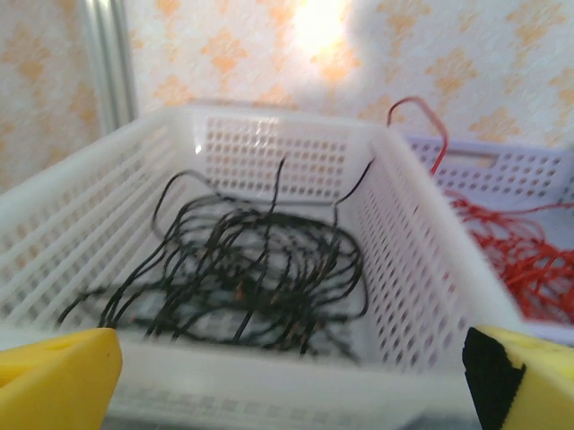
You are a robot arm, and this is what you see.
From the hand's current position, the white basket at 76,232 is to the left.
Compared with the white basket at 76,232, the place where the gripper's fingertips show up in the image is lower.
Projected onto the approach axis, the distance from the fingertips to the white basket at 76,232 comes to 5.4 in.
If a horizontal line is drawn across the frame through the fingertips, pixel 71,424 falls below it.
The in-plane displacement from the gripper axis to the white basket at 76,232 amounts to 5.6 in left and 1.6 in down.
